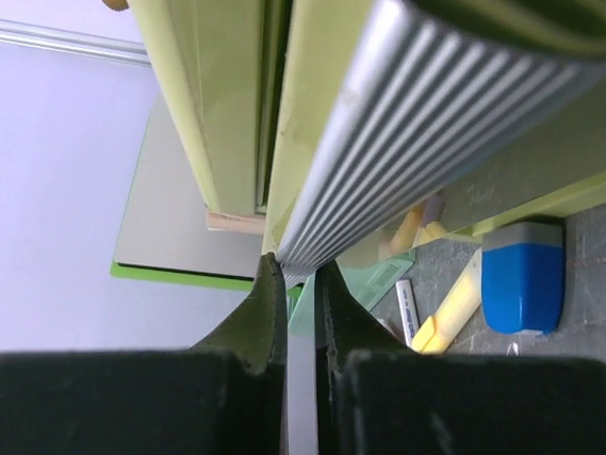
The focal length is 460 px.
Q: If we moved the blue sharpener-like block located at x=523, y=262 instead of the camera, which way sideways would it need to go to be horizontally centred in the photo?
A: left
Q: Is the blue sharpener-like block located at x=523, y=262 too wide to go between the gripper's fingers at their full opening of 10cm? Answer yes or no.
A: no
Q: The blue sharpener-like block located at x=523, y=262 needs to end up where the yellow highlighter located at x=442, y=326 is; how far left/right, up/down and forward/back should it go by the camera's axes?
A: left by 1.0cm, down by 5.3cm and forward by 9.5cm
